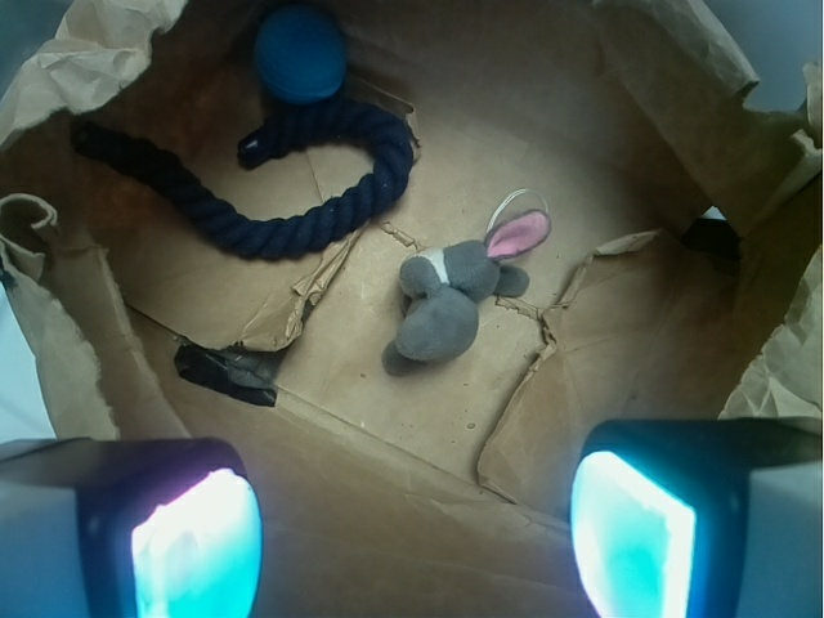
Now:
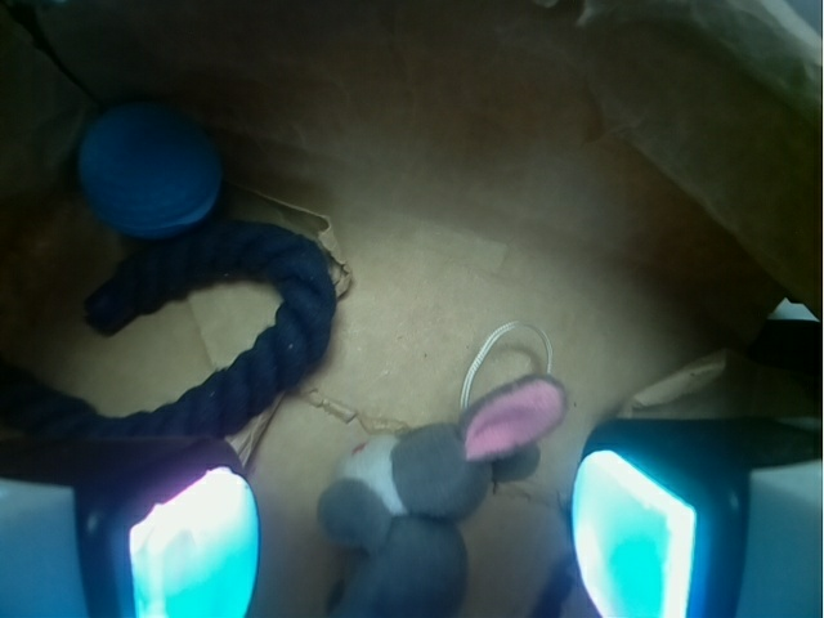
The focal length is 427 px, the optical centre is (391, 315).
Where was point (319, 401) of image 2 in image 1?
[391, 230]
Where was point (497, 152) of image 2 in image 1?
[533, 75]
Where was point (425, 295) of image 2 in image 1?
[468, 171]
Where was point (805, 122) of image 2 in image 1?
[710, 78]
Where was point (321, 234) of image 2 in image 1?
[407, 116]
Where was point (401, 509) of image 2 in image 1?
[446, 279]
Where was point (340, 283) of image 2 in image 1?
[414, 153]
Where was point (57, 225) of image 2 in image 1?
[215, 86]
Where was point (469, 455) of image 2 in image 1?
[489, 254]
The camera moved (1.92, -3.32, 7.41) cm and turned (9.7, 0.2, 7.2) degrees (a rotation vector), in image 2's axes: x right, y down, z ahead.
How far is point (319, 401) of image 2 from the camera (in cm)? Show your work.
Match in image 1: (391, 230)
Lens distortion: small
Corrected for the turn = (391, 230) rotated by (-9.7, -0.2, -7.2) degrees = (384, 304)
Disparity in y = 304 - 401 = -97 px
Pixels from centre = 304 - 315 = -11 px
Depth = (focal length * move down - pixels from centre * move ahead) / disparity = (427 * (-3.32) - (-11) * 7.41) / (-97) = (-1417.64 - (-81.51)) / (-97) = -1336.13 / (-97) = 13.8 cm
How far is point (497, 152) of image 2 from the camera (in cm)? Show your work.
Match in image 1: (533, 75)
Lens distortion: too large to triangulate
Depth by eye: about 13.3 cm
